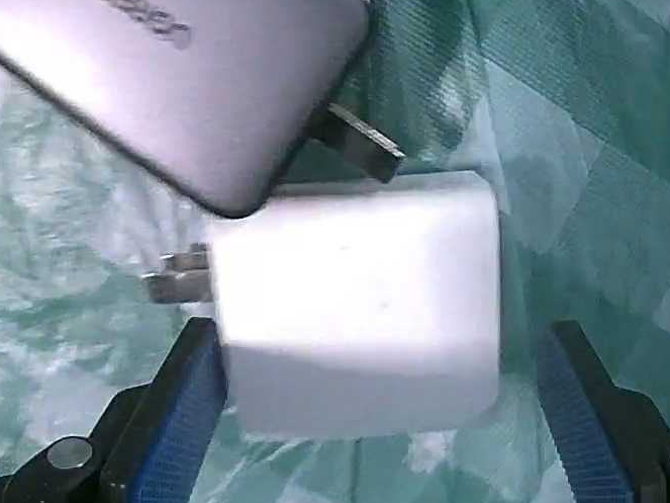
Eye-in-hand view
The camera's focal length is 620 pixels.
**Question:** Vertically in the frame, which direction is the grey charger at 161,17 from the white charger at 363,311: down or up?
**Answer:** up

**Question:** Consider the white charger at 363,311. Is the grey charger at 161,17 to its right or its left in the image?
**Answer:** left

**Question:** I'm curious, is the white charger at 363,311 wider than 85 mm?
**Answer:** nope

